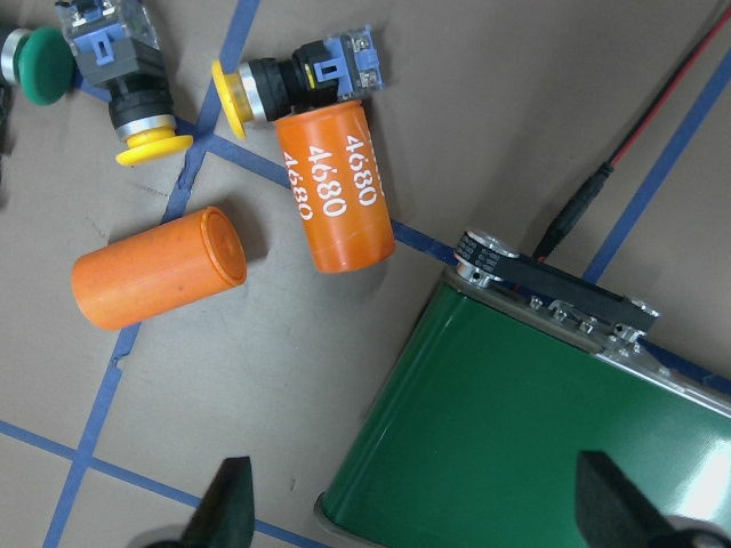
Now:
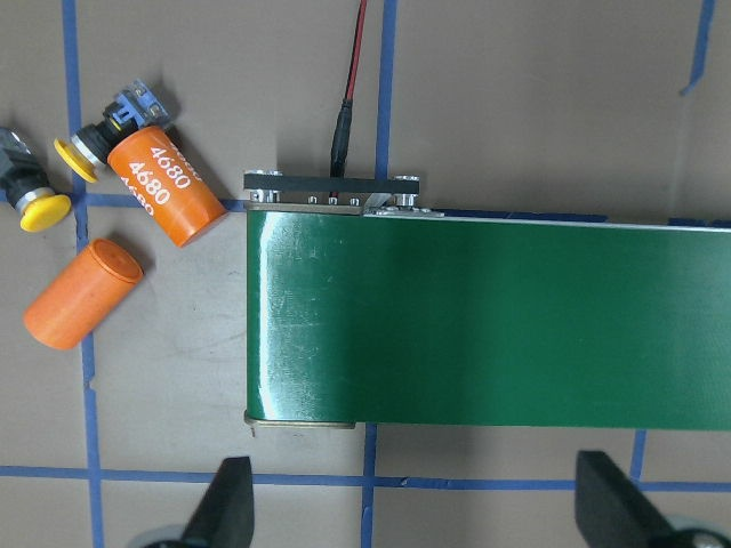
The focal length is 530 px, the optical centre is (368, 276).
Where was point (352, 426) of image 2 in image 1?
out of view
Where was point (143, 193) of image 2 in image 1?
[309, 190]
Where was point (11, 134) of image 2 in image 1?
[142, 10]
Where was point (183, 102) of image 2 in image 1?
[397, 69]
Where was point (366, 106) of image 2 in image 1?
[623, 183]
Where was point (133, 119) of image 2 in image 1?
[337, 80]
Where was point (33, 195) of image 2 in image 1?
[150, 124]
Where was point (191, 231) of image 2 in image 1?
[347, 265]
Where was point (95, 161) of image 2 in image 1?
[258, 112]
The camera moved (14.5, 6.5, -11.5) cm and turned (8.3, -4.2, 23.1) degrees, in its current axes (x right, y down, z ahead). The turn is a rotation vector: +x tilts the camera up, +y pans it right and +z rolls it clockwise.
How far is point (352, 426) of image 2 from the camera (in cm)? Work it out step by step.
Match in image 1: out of view, so can't triangulate
Depth by eye ≈ 38.5 cm
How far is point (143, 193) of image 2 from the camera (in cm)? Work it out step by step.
Match in image 1: (309, 190)
Lens distortion: small
With the camera's turn undone = (309, 190) rotated by (-8.3, 4.2, -23.1) degrees = (334, 288)
Parallax in x = 334 - 143 = 191 px
Pixels from centre = 334 - 368 = -34 px
Depth = (focal length * move right - pixels from centre * move ahead) / parallax = (530 * 14.5 - (-34) * (-11.5)) / 191 = (7685 - 391) / 191 = 7294 / 191 = 38.2 cm
